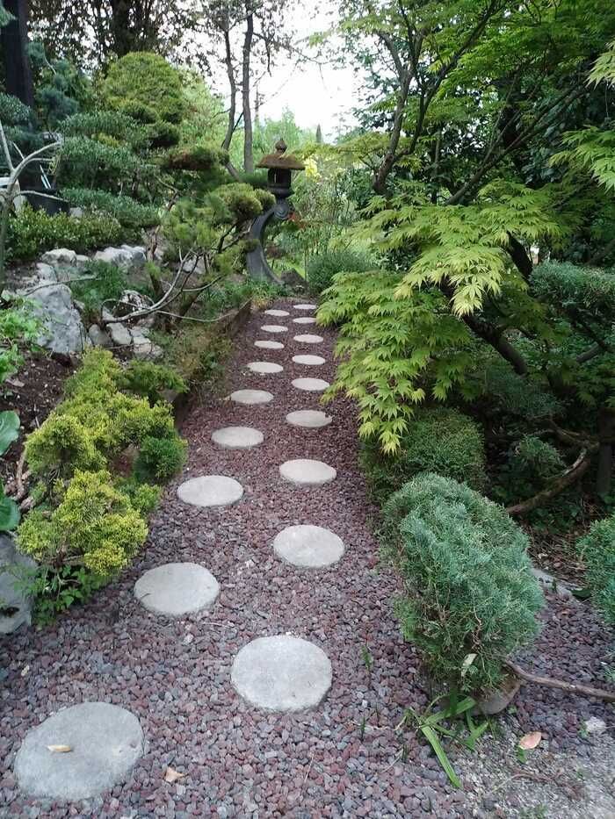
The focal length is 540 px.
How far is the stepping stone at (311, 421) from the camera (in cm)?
369.5
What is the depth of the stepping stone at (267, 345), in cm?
513.7
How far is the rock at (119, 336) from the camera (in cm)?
385.0
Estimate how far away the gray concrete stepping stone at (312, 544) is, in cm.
234.8
